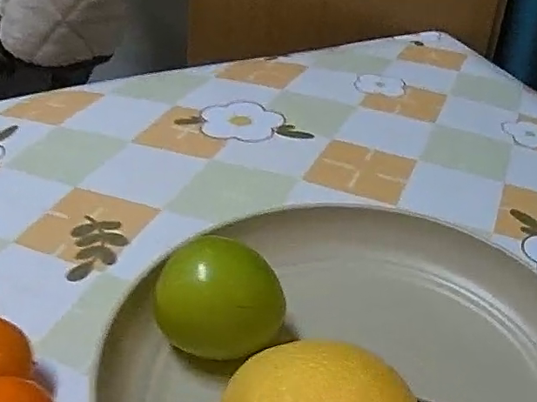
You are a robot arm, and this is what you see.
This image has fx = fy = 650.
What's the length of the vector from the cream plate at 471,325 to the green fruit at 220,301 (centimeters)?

11.3 cm

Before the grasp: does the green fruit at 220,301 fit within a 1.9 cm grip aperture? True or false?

false

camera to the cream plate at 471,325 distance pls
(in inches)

10.9 in

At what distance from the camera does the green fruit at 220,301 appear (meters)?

0.230 m

